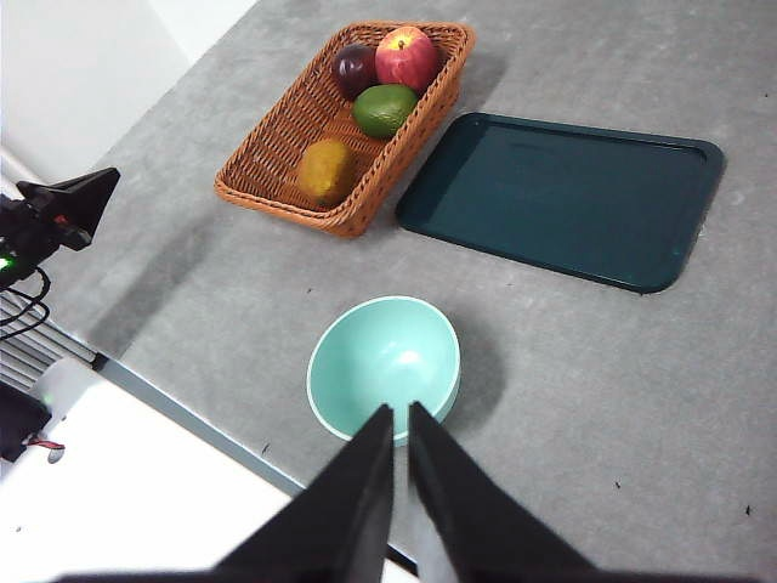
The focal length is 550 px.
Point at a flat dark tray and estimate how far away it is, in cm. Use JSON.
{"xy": [559, 193], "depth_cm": 50.3}
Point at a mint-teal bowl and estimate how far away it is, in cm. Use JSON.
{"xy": [383, 363], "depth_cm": 45.9}
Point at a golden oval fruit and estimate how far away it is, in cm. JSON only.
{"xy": [325, 171], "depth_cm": 54.7}
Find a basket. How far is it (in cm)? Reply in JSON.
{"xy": [281, 134], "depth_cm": 63.0}
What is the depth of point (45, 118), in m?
1.30
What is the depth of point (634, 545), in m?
0.34
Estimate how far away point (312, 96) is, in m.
0.65
